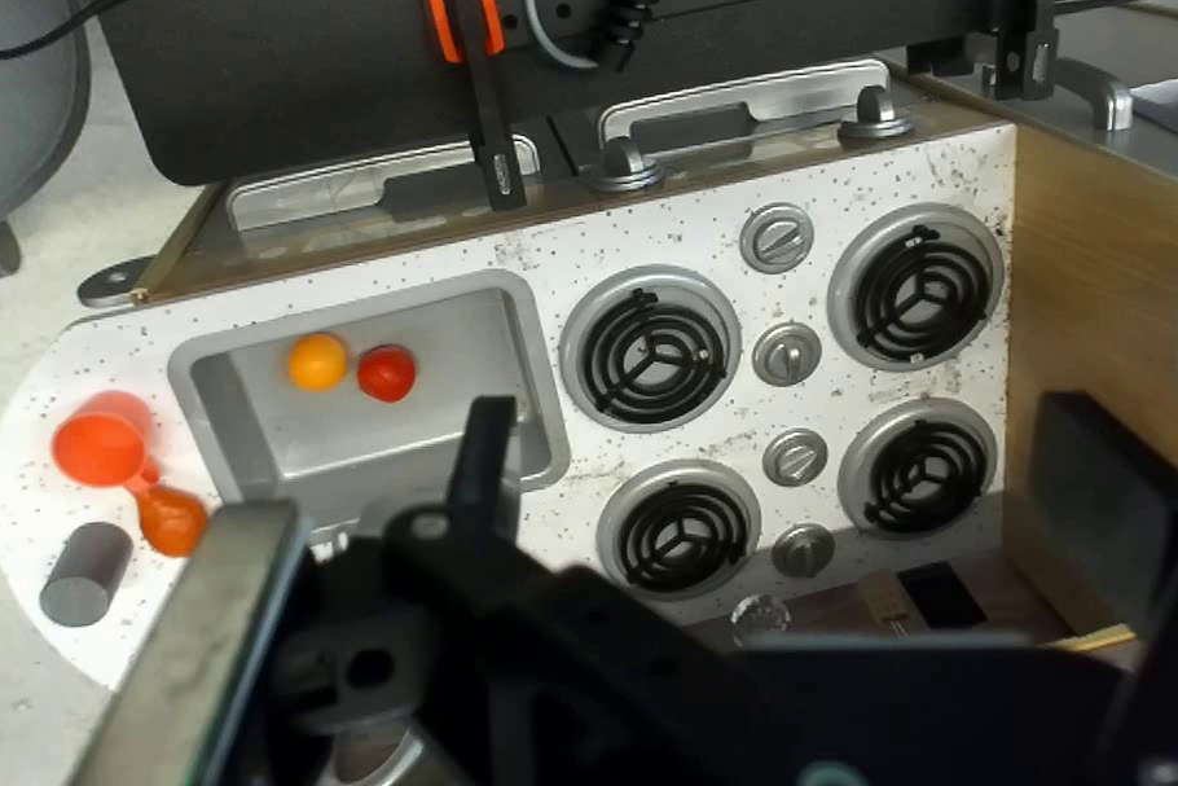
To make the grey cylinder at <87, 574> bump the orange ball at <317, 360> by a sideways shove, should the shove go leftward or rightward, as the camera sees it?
rightward
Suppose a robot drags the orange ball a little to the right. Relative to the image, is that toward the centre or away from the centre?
toward the centre
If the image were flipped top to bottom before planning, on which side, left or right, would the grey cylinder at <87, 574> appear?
left
